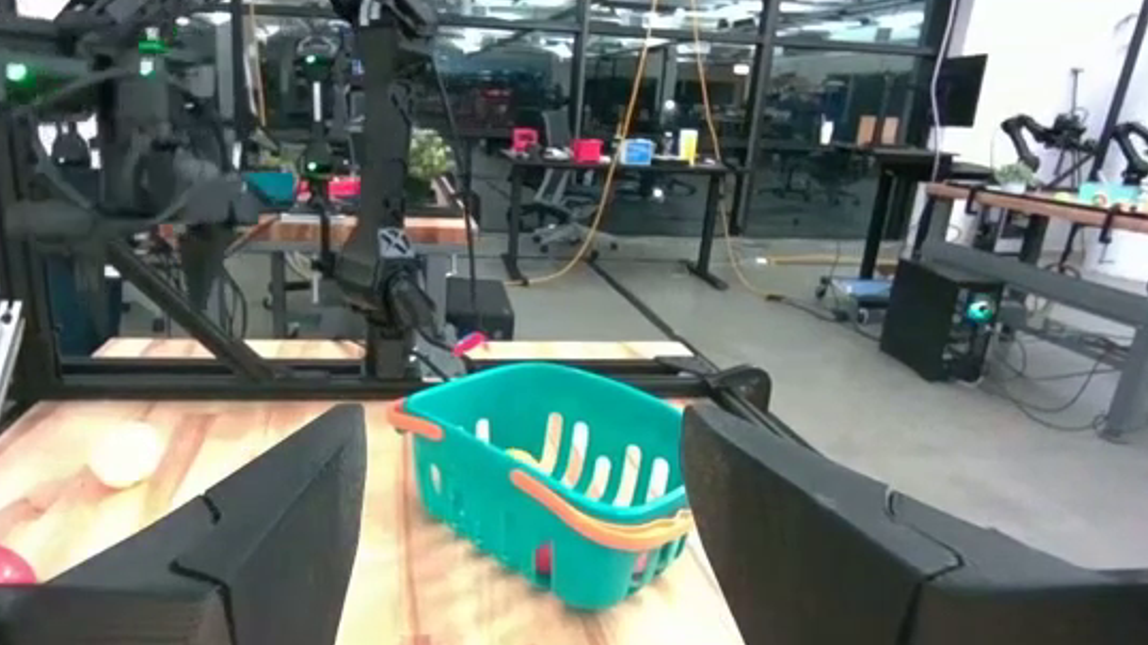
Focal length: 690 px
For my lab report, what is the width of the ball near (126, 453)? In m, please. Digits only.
0.06
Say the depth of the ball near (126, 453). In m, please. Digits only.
0.56
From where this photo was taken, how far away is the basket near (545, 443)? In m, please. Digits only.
0.63
